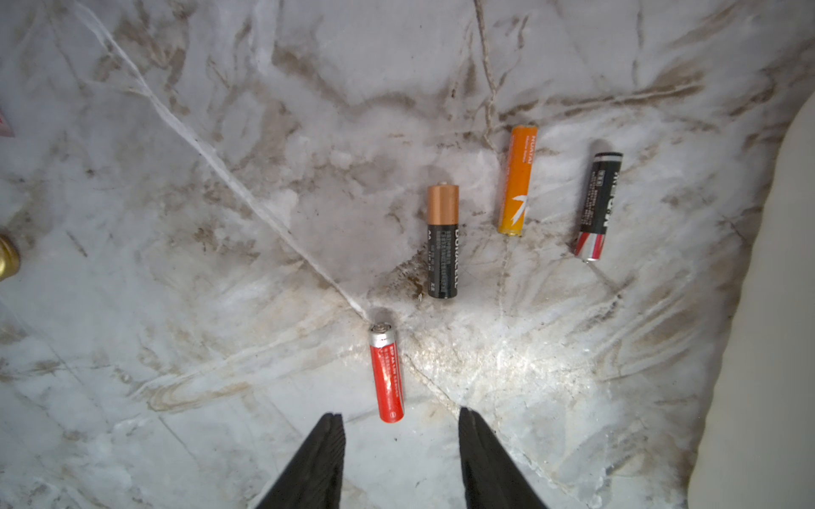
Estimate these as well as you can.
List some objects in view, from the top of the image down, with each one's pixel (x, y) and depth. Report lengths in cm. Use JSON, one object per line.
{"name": "orange battery", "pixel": [522, 149], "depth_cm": 12.0}
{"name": "black and red battery", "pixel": [606, 166], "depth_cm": 11.8}
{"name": "black and copper battery", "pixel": [443, 205], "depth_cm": 12.7}
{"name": "red battery", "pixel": [385, 362], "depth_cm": 14.6}

